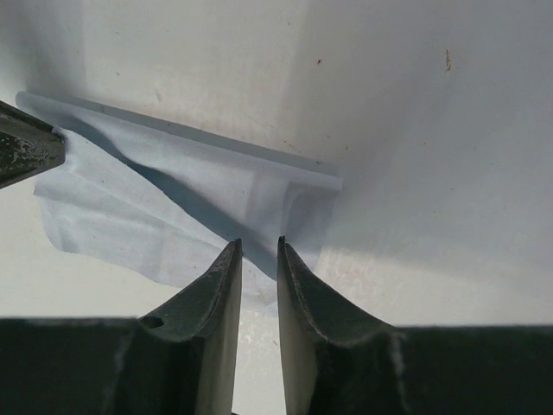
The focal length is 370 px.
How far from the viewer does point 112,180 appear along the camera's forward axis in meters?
0.159

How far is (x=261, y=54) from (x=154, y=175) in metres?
0.067

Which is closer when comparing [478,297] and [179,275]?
[478,297]

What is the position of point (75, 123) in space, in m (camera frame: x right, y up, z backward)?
(-0.084, 0.035, -0.152)

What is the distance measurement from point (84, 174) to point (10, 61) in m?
0.052

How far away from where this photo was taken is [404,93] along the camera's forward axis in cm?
12.3

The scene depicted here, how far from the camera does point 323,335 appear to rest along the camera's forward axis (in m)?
0.066

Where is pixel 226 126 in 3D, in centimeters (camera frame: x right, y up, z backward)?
(-1.9, 3.0, -14.0)

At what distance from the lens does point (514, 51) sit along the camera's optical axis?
11.1cm

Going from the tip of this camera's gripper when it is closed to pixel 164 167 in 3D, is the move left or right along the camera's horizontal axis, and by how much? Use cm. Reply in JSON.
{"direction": "left", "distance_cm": 3.9}

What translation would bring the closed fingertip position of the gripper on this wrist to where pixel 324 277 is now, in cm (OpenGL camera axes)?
(2.8, -1.3, -1.3)

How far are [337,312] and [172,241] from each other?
107mm

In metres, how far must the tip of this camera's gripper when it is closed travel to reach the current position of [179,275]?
0.051

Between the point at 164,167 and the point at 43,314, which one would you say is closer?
the point at 164,167

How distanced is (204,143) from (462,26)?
94mm

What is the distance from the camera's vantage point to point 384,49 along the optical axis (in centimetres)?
11.8

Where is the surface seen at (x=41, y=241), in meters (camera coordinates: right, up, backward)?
(-0.123, -0.018, -0.189)

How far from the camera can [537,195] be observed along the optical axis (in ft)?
0.423

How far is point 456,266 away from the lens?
147 mm

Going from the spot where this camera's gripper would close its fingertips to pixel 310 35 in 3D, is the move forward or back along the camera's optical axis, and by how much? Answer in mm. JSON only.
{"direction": "back", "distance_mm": 29}

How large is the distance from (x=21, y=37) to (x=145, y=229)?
9.1 centimetres

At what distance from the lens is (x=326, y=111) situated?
13.0 centimetres

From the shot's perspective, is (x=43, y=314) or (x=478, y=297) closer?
(x=478, y=297)

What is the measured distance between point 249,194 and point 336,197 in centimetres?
3.5

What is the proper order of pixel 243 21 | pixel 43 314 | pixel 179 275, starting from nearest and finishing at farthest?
pixel 243 21 → pixel 179 275 → pixel 43 314

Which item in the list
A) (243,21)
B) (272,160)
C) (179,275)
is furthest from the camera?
(179,275)

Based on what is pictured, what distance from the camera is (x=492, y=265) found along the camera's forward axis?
0.472ft
